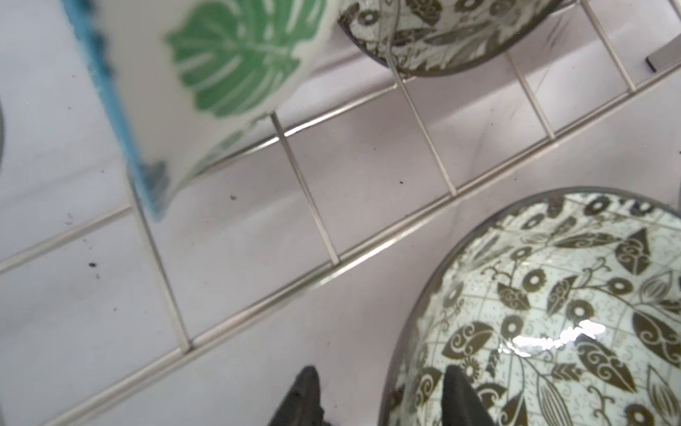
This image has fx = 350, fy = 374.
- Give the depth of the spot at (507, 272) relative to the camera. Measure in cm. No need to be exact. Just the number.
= 12
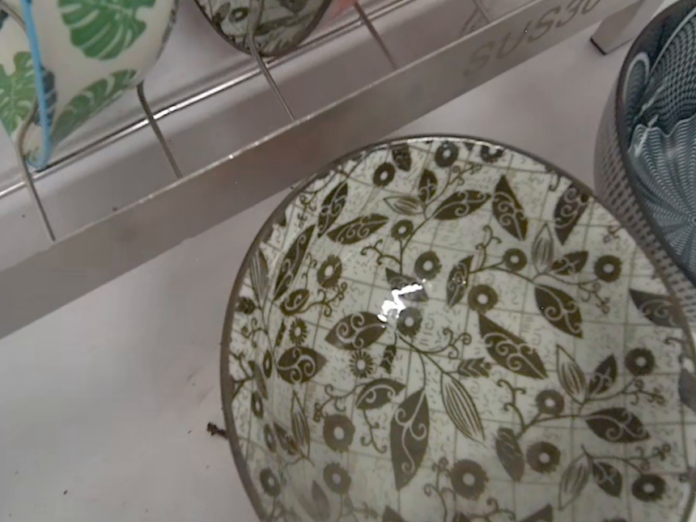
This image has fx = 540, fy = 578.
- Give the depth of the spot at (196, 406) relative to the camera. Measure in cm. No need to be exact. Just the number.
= 18
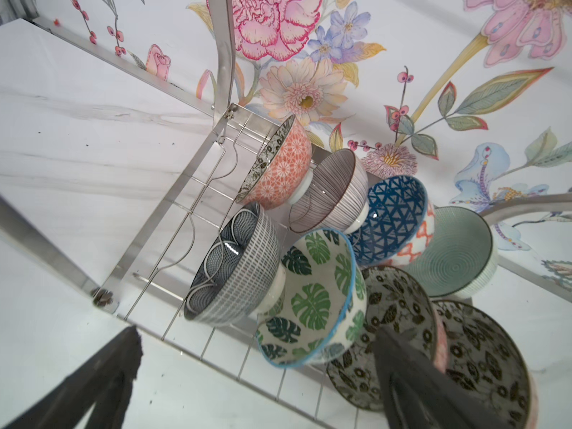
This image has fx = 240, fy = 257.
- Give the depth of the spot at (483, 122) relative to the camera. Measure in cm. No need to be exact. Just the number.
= 36
